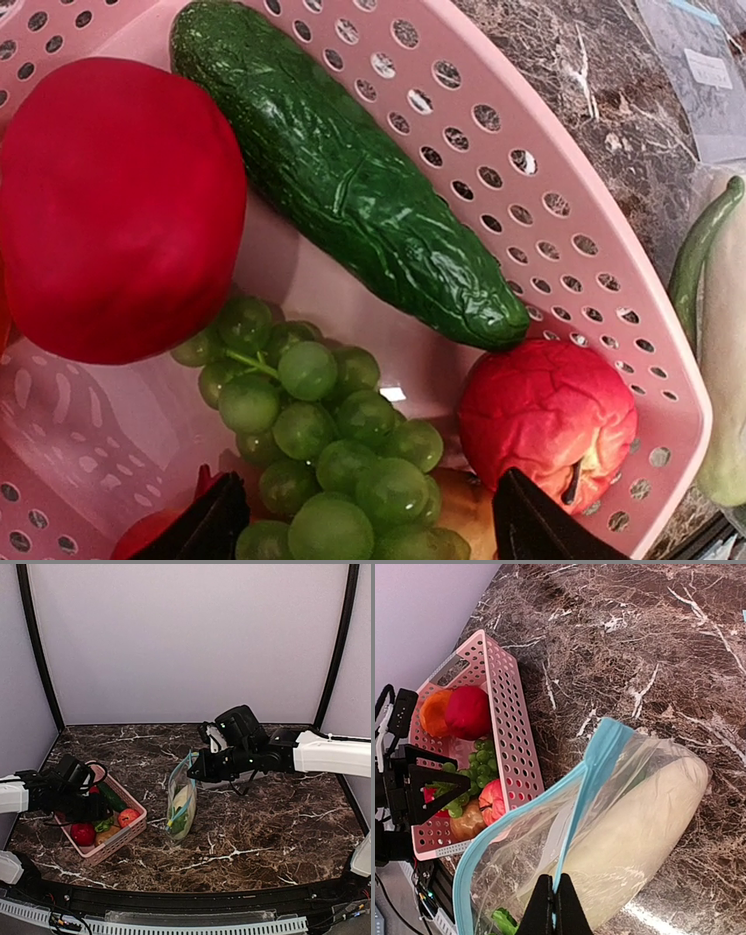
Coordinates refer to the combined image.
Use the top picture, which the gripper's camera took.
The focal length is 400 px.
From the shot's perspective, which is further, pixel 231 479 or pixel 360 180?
pixel 360 180

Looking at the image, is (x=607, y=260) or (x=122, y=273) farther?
(x=607, y=260)

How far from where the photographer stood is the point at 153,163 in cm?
7.0

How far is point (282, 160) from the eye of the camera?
0.359ft

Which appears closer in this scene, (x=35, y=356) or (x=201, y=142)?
(x=201, y=142)

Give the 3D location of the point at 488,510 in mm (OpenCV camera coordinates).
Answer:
(44, 80, 120)

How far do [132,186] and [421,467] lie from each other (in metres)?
0.106

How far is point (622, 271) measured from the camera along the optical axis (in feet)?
0.310

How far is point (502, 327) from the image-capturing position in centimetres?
12.8

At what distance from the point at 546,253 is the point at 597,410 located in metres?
0.053

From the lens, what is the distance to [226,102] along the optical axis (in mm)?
107

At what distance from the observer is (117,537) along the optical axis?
0.395 ft

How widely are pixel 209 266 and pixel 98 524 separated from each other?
0.133 meters

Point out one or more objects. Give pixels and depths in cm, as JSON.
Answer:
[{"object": "pink basket", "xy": [584, 268], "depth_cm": 10.6}, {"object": "cucumber", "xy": [350, 186], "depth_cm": 11.1}]

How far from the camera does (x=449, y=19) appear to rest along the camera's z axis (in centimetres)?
7.4

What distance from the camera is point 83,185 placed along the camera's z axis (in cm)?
6.2

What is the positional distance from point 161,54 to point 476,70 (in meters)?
0.126

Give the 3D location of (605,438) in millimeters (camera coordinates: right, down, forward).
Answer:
(80, 52, 108)
